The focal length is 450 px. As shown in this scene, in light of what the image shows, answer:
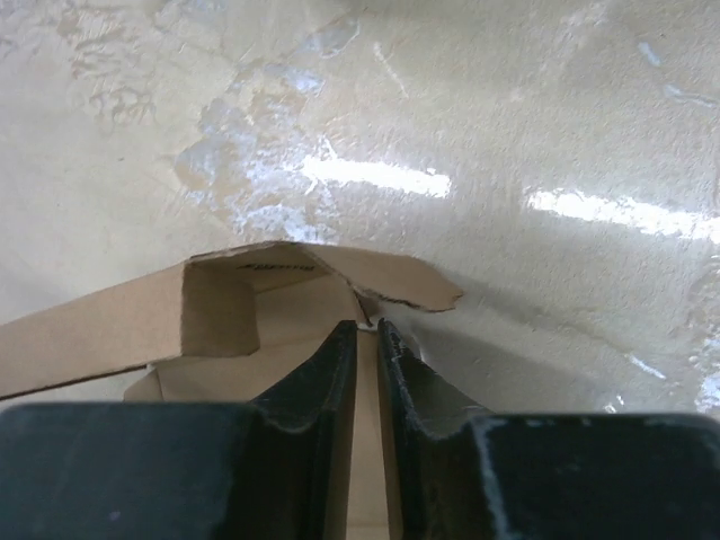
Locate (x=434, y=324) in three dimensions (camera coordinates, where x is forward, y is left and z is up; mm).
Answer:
(169, -28, -21)

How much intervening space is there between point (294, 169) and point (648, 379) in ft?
0.51

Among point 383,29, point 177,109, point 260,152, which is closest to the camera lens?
point 383,29

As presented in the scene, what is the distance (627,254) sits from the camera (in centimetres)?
14.1

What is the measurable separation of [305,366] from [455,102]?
0.12m

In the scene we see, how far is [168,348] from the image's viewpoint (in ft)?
0.37

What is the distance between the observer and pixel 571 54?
0.15 m

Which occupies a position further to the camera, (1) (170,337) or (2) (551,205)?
(2) (551,205)

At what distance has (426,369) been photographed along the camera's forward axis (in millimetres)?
99

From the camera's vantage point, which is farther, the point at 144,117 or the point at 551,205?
the point at 144,117

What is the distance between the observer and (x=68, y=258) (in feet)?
0.87

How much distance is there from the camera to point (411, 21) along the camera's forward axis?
6.67 inches

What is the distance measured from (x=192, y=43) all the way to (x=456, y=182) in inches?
5.96

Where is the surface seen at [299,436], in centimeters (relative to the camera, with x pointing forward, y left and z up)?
(4.3, 0.6, -1.6)

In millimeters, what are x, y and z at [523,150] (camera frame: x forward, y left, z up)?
(153, -57, 42)

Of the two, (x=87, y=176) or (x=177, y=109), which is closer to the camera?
(x=177, y=109)

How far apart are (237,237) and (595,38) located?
161 millimetres

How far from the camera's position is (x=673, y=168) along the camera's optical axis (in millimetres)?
134

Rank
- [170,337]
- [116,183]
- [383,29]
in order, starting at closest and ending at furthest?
[170,337]
[383,29]
[116,183]

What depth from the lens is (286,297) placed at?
7.59 inches

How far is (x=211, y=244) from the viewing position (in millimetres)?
216

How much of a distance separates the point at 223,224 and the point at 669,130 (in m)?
0.18

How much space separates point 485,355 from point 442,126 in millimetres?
86
